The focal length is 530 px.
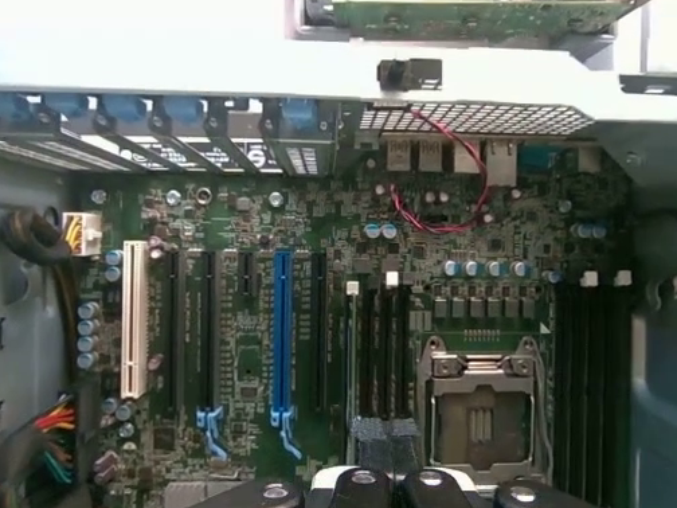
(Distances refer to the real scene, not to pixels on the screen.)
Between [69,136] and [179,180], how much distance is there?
0.10 m

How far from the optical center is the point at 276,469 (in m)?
0.31

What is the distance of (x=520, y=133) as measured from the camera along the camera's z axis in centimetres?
27.2

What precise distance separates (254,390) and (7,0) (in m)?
0.27

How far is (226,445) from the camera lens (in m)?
0.31

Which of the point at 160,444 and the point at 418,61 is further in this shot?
the point at 160,444

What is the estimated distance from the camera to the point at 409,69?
0.521 feet

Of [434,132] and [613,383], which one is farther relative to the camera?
[613,383]

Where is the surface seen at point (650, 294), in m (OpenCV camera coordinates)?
(0.180, 0.024, 0.296)

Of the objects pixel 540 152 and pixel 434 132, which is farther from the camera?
pixel 540 152

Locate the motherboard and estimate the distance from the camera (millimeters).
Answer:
(333, 315), 312 millimeters

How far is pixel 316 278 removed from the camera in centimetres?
30.4

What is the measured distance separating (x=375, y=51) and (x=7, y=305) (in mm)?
212

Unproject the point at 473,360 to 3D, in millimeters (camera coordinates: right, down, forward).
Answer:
(79, 63, 309)

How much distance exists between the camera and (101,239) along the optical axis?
308mm

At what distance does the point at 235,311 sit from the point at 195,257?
3.9cm

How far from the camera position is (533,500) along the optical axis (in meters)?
0.09

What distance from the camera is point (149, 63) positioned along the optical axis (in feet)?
0.52
